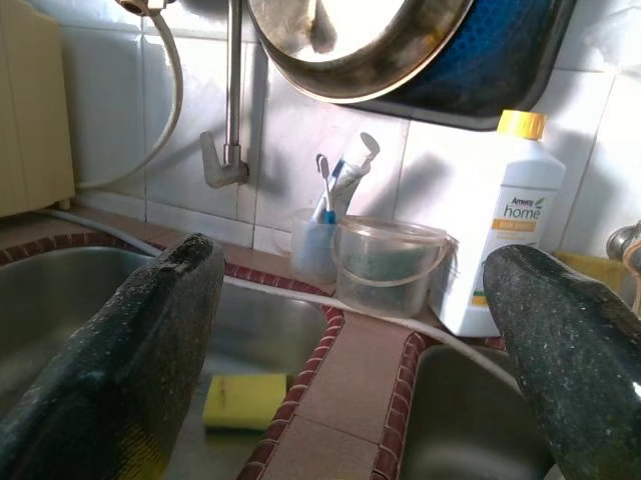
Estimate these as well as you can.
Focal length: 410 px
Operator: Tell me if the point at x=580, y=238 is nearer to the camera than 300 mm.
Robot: No.
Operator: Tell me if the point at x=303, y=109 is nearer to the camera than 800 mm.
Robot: Yes.
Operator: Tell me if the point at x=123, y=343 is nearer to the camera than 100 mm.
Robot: Yes.
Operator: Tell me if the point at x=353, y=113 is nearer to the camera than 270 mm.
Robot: No.
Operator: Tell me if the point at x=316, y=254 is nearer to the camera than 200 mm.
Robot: No.
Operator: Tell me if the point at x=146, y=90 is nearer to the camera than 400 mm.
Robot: No.
